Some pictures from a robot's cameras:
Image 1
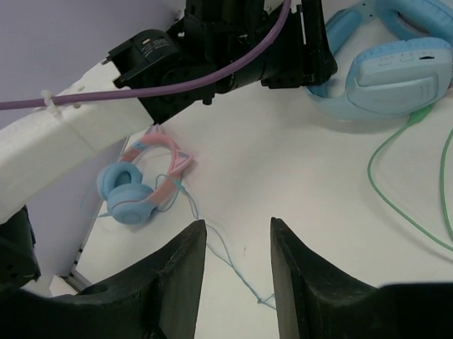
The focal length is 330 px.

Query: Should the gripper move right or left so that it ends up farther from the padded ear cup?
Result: Left
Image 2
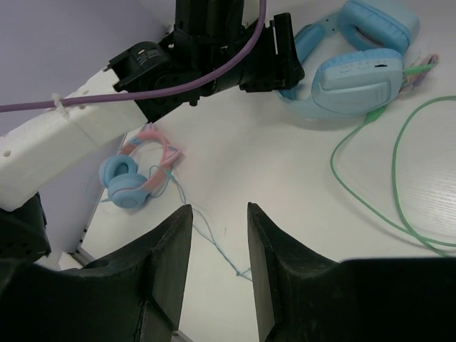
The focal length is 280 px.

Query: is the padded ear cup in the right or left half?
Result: Right
